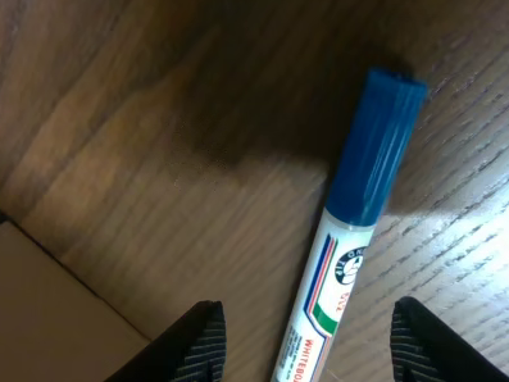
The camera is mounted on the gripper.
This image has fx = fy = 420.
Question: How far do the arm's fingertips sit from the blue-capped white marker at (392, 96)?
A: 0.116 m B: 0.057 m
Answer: B

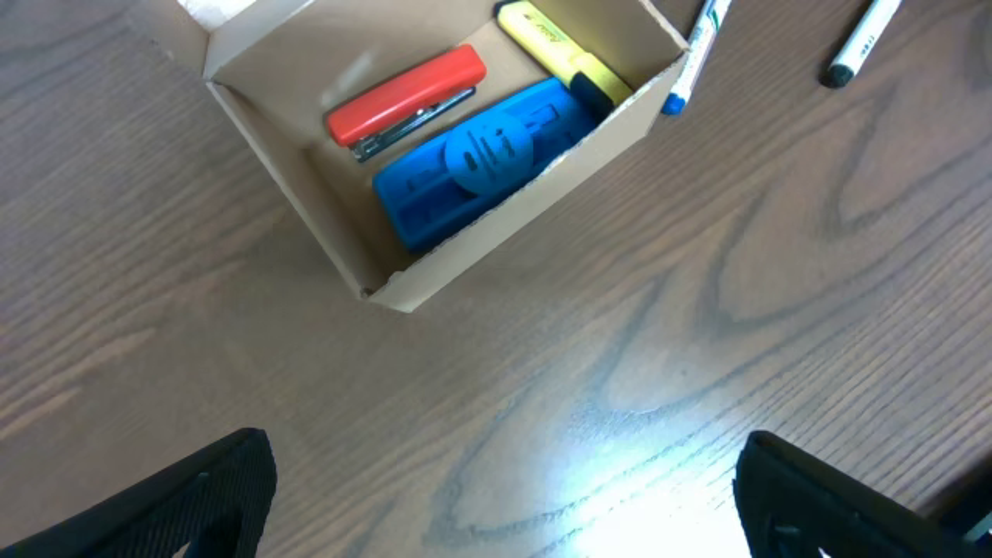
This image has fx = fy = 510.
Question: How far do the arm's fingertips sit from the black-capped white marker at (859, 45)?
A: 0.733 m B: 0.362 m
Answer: B

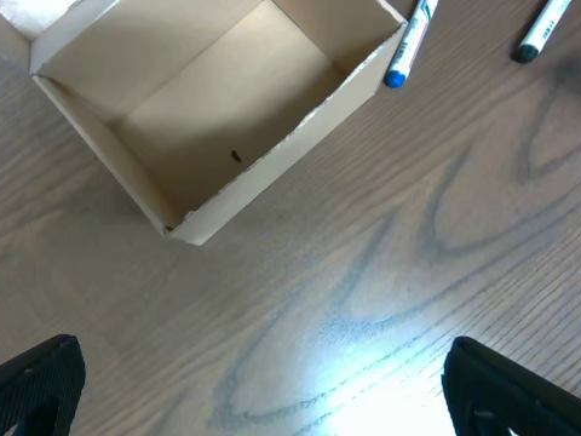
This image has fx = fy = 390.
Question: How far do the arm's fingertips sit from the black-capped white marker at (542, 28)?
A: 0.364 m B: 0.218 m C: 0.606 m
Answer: A

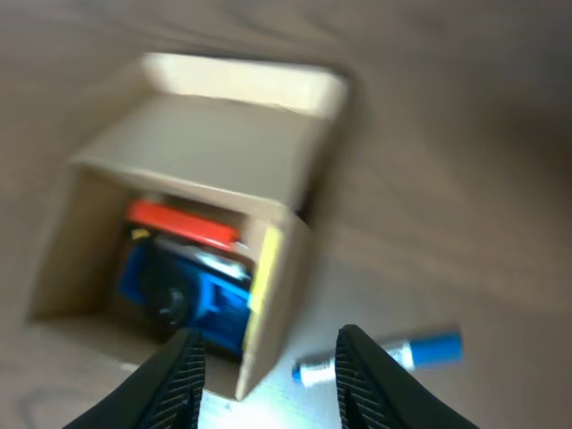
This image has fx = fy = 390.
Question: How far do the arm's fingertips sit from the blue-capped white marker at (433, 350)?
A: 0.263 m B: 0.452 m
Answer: A

